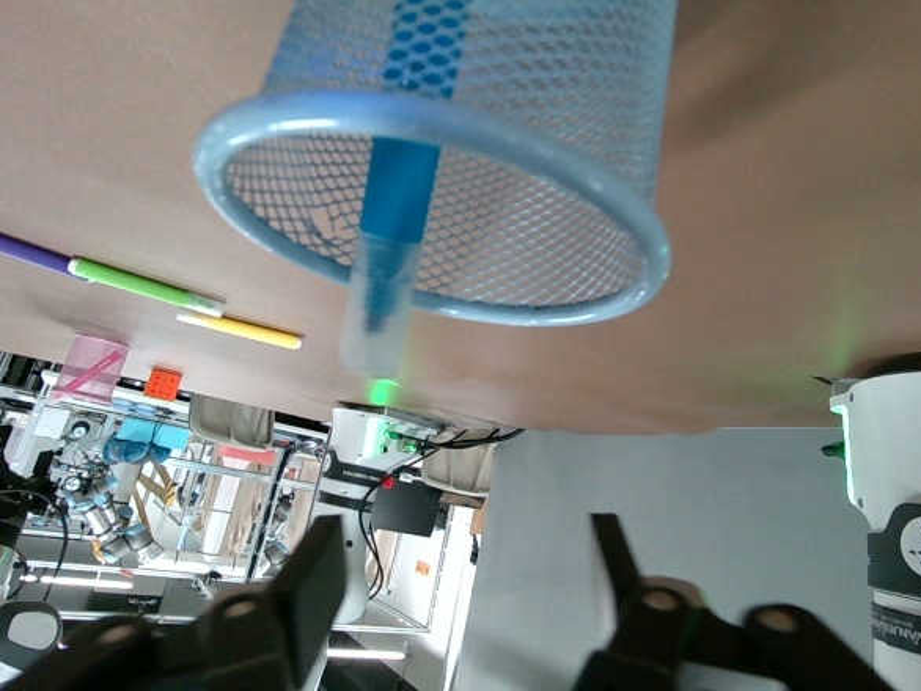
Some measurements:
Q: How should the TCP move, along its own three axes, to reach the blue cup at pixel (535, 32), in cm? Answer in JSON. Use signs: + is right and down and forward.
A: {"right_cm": 1.5, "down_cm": -11.2, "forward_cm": -5.5}
